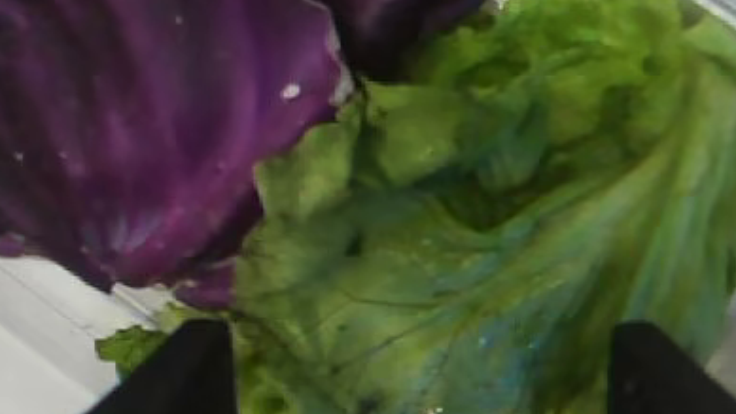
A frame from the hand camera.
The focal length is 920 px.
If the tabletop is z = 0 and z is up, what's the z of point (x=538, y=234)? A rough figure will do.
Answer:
1 in
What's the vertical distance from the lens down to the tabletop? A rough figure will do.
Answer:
7 in
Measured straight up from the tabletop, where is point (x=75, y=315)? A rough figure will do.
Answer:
0 in
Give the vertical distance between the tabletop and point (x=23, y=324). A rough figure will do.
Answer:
0 in
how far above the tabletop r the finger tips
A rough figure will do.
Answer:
3 in
